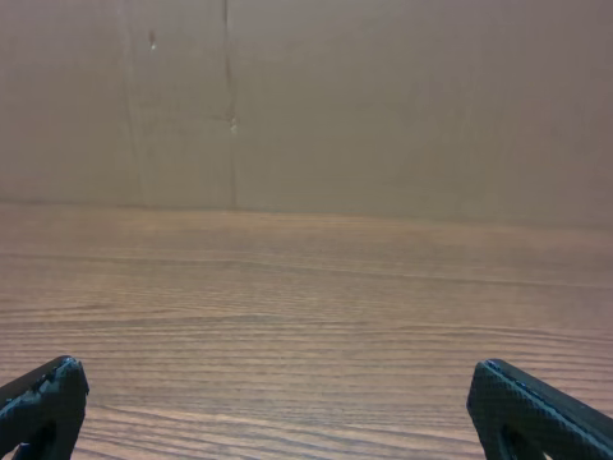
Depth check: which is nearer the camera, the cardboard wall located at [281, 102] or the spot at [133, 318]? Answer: the spot at [133, 318]
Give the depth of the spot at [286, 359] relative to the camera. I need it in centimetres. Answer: about 35.5 cm
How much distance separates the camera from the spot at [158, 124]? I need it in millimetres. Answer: about 579 mm
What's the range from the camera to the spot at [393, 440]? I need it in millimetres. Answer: about 291 mm
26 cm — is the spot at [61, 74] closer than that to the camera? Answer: no
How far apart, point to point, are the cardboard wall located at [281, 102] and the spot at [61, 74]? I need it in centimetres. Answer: about 30.9 cm
